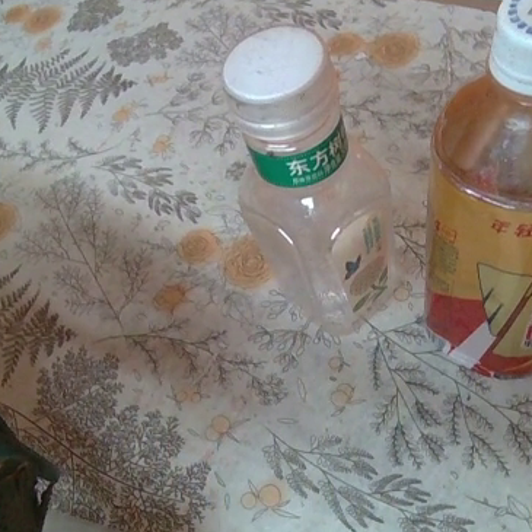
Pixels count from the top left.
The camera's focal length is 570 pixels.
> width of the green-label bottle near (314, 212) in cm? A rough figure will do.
6
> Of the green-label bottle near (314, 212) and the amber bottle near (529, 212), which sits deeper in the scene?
green-label bottle
